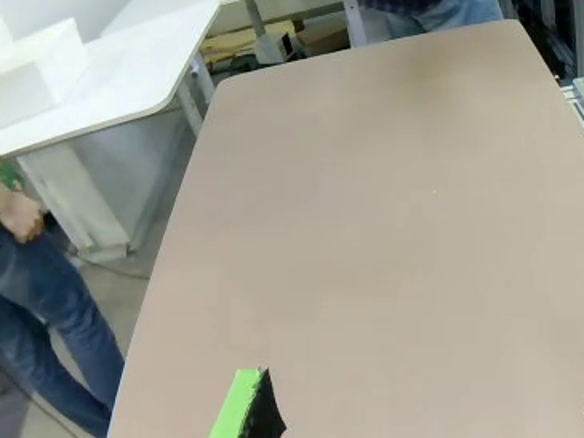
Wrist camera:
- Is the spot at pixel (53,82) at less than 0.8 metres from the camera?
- No.
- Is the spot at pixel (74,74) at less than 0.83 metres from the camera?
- No.
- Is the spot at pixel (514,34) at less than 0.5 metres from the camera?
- No.
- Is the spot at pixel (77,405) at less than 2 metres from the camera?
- Yes.
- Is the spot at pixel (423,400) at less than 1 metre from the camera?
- Yes.
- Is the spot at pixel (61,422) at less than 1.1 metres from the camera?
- No.
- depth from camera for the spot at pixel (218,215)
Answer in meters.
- Depth: 0.82 metres.
